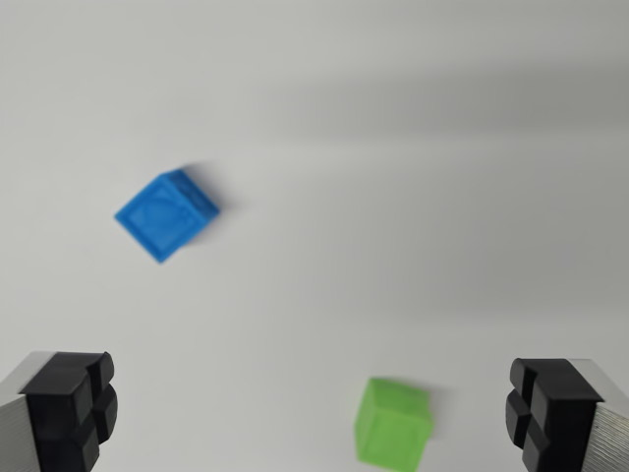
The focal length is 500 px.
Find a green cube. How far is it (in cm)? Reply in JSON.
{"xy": [393, 426], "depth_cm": 43.4}
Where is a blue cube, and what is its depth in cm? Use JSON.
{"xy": [165, 215], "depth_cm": 40.6}
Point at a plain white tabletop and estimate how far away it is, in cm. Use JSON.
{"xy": [413, 196], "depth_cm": 44.7}
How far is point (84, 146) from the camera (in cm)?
44.5
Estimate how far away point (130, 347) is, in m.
0.483
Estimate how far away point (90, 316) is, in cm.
47.7
